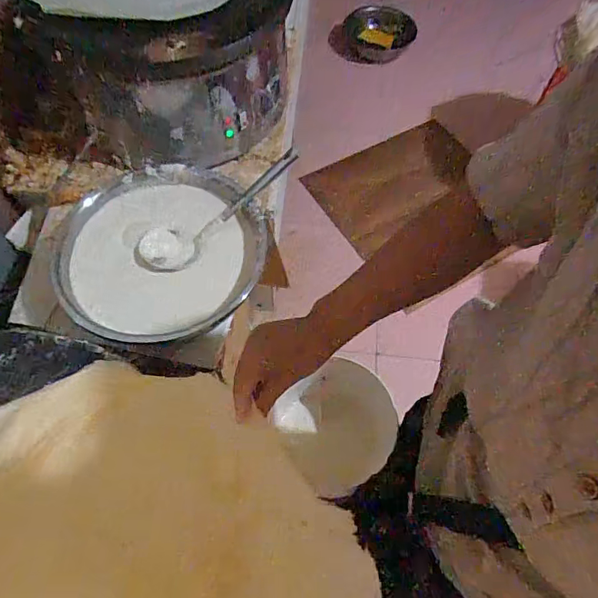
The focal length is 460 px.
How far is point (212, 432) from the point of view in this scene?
1.948ft

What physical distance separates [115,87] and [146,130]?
0.104 meters

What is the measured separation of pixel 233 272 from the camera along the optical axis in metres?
0.903

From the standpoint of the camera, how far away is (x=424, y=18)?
2.991ft

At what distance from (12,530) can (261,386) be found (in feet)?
1.025

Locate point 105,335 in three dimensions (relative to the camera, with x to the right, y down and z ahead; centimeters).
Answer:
(-32.3, 6.2, 76.7)

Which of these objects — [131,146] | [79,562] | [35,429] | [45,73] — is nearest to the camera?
[79,562]

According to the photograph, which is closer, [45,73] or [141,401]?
[141,401]

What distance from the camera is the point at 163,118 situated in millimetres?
945

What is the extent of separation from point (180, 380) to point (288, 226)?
103.9 centimetres

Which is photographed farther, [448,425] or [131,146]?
[131,146]

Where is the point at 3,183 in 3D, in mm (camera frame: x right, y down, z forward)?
(-648, -252, 1006)

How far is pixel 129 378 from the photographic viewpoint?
0.592 meters

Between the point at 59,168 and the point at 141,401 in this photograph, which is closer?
the point at 141,401

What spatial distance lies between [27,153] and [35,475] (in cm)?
74.4

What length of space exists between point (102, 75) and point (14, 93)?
182mm

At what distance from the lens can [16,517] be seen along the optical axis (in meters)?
0.506

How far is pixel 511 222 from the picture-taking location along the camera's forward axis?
43.5 cm

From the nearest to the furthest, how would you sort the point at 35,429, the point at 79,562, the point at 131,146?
the point at 79,562
the point at 35,429
the point at 131,146

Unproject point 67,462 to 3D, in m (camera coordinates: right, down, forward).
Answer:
(-0.274, 0.194, 0.545)

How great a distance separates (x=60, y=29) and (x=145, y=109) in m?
0.187

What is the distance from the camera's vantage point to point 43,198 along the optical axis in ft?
3.486

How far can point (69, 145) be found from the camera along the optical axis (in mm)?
998
